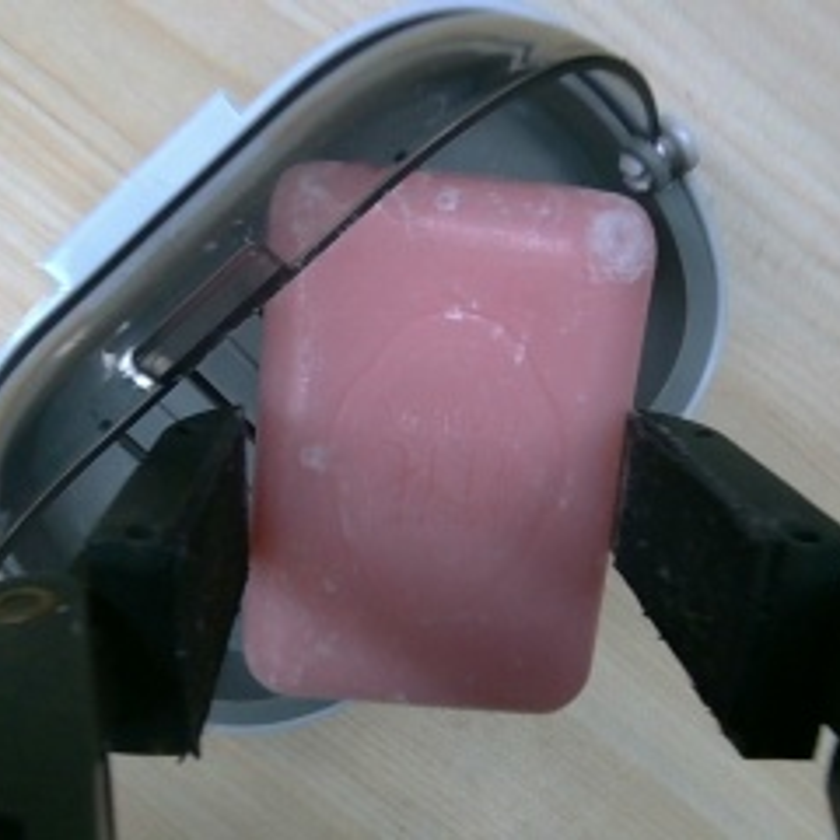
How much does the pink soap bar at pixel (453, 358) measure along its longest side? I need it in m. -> 0.065 meters
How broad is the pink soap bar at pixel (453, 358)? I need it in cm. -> 4.4 centimeters
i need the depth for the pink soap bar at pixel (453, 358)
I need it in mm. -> 91 millimeters
